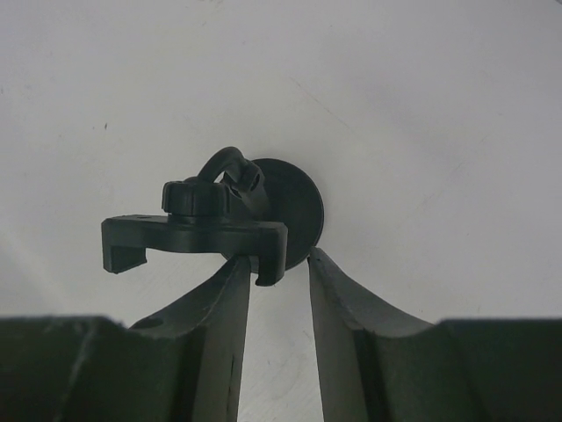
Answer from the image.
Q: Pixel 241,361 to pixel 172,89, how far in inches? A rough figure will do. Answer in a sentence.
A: In the real scene, pixel 241,361 and pixel 172,89 are separated by 13 inches, point to point.
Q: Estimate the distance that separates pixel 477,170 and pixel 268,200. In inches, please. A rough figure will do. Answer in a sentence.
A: The actual distance between pixel 477,170 and pixel 268,200 is close to 8 inches.
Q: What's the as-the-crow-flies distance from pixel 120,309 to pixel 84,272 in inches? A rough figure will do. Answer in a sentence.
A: Pixel 120,309 and pixel 84,272 are 2 inches apart.
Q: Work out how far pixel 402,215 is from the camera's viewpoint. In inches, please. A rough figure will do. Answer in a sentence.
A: Relative to the camera, pixel 402,215 sits at a depth of 13 inches.
